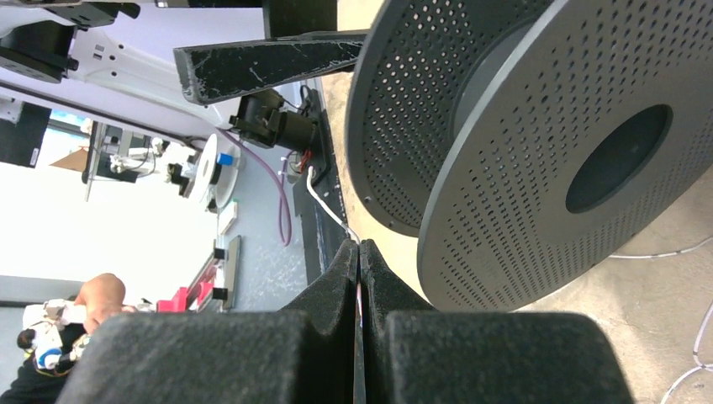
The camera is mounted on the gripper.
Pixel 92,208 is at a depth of 94.1 inches.
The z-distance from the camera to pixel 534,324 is 1.3 inches.
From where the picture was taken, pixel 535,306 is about 10.7 inches away.
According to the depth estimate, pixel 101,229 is 94.9 inches from the camera.
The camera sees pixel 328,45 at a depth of 6.1 inches.
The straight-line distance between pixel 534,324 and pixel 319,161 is 22.7 inches.
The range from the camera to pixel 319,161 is 23.5 inches.
